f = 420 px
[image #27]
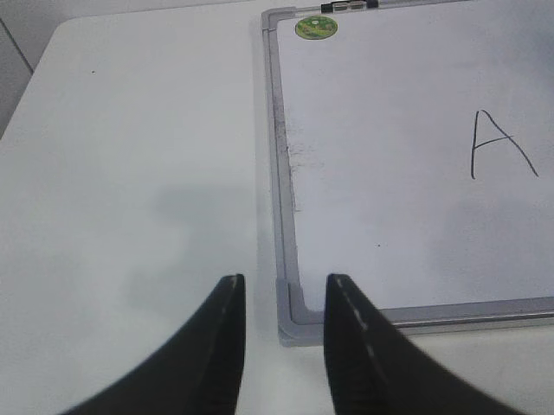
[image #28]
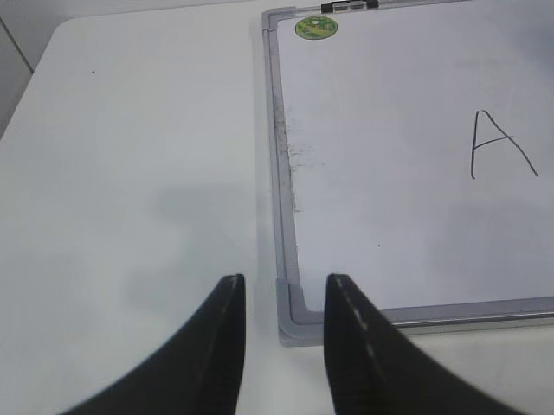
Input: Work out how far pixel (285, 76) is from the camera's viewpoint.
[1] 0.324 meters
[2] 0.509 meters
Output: [2]
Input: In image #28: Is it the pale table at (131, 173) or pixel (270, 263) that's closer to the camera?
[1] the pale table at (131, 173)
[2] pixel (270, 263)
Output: [2]
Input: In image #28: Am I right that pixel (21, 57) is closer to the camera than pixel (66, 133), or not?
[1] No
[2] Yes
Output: [1]
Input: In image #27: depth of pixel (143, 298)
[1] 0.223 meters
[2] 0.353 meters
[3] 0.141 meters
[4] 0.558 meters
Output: [2]
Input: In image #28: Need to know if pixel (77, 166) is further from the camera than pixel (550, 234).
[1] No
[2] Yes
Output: [2]
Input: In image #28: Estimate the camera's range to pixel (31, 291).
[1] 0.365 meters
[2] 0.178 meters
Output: [1]
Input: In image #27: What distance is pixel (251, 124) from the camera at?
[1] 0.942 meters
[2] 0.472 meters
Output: [2]
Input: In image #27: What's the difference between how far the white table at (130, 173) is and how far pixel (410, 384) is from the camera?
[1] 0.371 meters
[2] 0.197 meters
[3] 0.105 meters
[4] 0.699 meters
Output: [1]
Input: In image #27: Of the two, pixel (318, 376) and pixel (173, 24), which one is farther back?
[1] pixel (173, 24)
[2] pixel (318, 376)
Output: [1]
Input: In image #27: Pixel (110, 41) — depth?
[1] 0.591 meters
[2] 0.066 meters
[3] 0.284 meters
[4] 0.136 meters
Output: [1]
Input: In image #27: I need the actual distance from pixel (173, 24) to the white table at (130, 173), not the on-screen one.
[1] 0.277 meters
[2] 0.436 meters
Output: [1]
